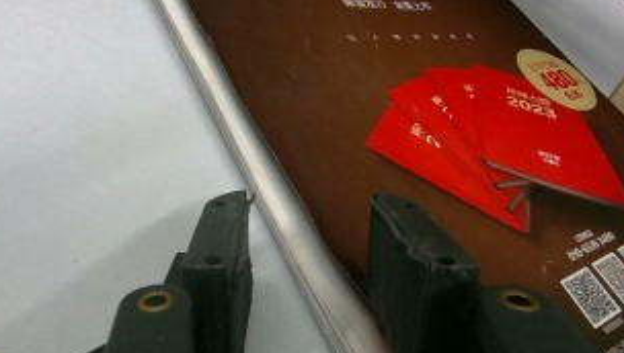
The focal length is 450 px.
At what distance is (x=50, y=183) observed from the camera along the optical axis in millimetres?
105

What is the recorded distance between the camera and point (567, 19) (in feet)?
1.007

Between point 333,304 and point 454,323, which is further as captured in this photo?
point 333,304

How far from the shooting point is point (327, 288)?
9.4 cm

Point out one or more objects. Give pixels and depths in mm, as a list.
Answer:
- magazine (456, 83): 192 mm

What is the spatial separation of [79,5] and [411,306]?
14.4 centimetres

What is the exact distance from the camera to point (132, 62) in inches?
5.10

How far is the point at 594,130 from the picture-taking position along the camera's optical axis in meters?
0.213

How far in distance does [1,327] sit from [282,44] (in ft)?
0.404

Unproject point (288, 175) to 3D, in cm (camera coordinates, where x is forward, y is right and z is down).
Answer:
(11.2, -0.6, 0.0)

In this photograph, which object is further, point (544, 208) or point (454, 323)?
point (544, 208)

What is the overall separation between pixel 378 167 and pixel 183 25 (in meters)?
0.079

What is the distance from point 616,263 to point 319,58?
124 millimetres

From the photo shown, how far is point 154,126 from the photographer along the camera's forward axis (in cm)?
11.3

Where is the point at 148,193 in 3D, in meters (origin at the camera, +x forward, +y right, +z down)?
(0.114, -0.043, 0.005)

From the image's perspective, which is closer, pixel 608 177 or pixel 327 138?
pixel 327 138

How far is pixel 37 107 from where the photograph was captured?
0.117 m

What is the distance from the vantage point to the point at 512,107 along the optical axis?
0.197 metres
